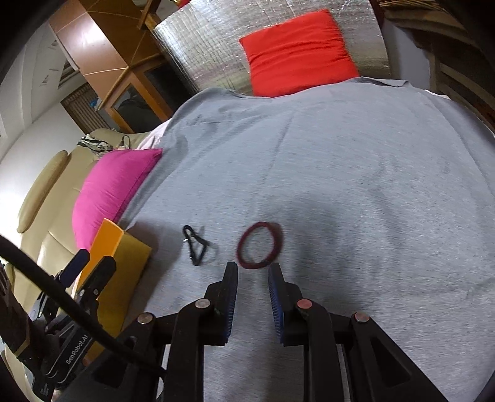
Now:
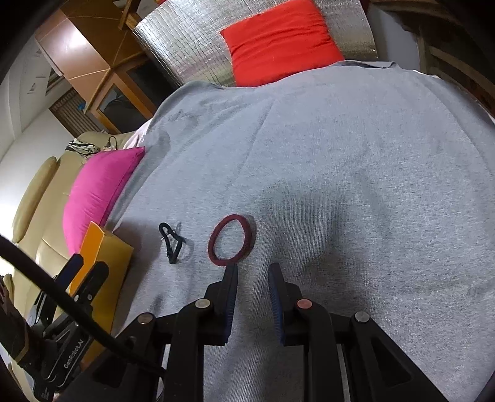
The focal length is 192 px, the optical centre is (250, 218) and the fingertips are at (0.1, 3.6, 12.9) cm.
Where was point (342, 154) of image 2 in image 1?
[361, 171]
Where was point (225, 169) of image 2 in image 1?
[249, 178]
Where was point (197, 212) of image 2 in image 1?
[222, 217]
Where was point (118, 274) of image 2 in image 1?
[133, 273]
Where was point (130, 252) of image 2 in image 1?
[147, 252]
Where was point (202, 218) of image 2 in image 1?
[227, 223]
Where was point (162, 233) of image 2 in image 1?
[185, 235]
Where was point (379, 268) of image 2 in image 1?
[391, 274]
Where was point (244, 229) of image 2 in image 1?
[272, 236]
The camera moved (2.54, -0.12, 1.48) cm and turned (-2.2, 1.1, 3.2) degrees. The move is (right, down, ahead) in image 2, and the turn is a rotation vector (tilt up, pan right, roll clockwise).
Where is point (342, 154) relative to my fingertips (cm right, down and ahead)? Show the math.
Same point in image 1: (361, 171)
Lens distortion: too large to triangulate
Depth ≈ 18.3 cm
Right of the camera ≈ 10.0 cm
Down from the camera ≈ -7.0 cm
Offset = (right, down, depth) - fingertips = (10.0, -7.0, 18.3) - (0.1, 3.6, 12.9) = (9.9, -10.6, 5.4) cm
Would closing now pinch that exact spot? no
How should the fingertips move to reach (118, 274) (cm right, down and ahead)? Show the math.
Same point in image 1: (133, 273)
Lens distortion: too large to triangulate
Depth ≈ 24.8 cm
Right of the camera ≈ -21.6 cm
Down from the camera ≈ 9.2 cm
Offset = (right, down, depth) - fingertips = (-21.6, 9.2, 24.8) - (0.1, 3.6, 12.9) = (-21.7, 5.6, 11.9) cm
Would closing now pinch that exact spot? no
